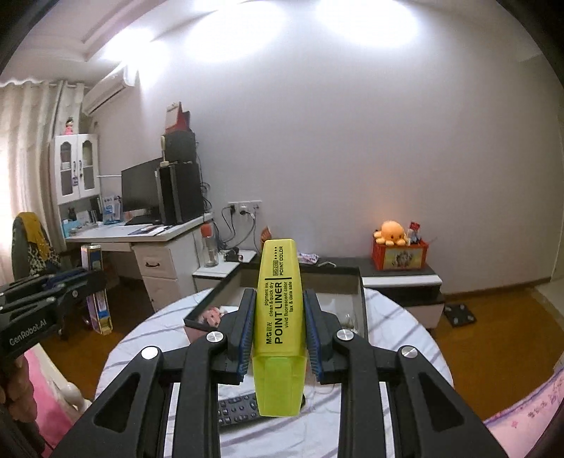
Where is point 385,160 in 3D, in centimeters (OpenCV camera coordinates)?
(67.3, -51.0, 117.5)

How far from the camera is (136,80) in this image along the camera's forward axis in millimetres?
1289

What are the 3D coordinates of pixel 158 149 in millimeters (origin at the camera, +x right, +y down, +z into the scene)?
(-961, -747, 1454)

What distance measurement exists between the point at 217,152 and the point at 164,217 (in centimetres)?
57.1

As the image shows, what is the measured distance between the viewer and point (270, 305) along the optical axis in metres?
0.105

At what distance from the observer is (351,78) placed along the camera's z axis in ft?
3.421

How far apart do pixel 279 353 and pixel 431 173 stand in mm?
1530

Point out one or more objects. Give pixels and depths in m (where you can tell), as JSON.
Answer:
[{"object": "black remote control", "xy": [235, 409], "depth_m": 0.199}, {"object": "yellow plastic highlighter", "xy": [280, 317], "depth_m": 0.100}, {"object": "pink-sided open box", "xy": [360, 301]}, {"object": "round table", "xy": [405, 317], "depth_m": 0.341}]

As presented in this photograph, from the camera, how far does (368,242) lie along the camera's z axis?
1358 mm

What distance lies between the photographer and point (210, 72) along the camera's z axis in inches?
46.72

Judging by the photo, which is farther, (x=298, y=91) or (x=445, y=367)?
(x=298, y=91)

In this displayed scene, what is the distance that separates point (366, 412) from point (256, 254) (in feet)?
4.831

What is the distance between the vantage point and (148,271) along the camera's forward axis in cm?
112.0

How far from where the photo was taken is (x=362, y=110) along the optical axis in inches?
43.49

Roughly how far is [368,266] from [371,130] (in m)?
0.851

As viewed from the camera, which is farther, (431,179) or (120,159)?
(120,159)

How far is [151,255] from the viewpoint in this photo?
1.076 meters

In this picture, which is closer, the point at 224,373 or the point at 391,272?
the point at 224,373
